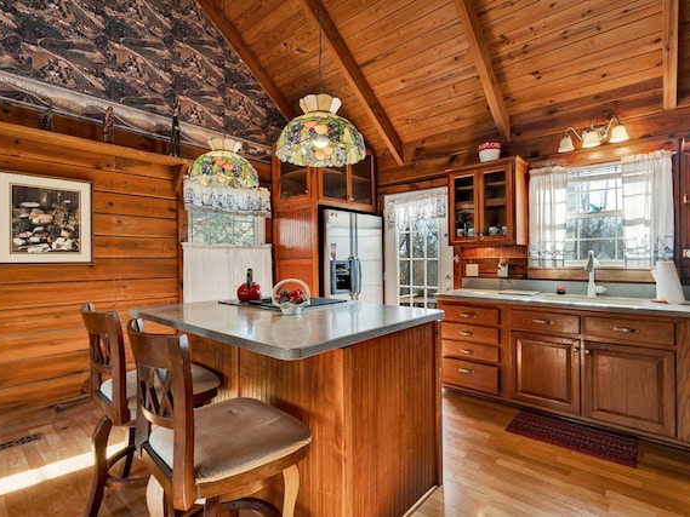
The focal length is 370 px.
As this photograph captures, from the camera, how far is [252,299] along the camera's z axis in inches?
98.9

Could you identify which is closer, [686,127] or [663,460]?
[663,460]

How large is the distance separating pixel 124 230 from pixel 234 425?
2.63 meters

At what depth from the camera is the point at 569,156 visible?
10.3 ft

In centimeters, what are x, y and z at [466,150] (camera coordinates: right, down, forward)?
(128, -113, 380)

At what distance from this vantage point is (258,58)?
4.09 meters

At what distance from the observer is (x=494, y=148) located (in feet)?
10.9

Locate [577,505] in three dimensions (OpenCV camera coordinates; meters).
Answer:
(1.15, 1.22, 1.76)

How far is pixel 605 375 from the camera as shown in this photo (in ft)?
7.95

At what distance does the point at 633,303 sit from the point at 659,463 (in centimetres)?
101

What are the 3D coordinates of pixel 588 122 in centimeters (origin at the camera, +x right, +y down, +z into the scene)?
(210, -117, 307)

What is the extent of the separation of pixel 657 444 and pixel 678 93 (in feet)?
8.32

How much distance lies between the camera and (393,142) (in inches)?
164

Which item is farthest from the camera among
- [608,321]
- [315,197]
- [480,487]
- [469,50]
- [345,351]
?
[315,197]

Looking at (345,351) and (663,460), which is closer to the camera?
(345,351)

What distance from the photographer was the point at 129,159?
10.8 feet

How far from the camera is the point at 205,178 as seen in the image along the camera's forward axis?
239cm

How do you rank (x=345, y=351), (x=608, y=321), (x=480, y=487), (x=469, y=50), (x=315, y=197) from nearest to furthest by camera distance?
(x=345, y=351) < (x=480, y=487) < (x=608, y=321) < (x=469, y=50) < (x=315, y=197)

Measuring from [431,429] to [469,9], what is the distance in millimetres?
2948

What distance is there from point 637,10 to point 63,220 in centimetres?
451

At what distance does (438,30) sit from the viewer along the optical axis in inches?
122

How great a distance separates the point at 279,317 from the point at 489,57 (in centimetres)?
278

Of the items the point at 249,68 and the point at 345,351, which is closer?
the point at 345,351
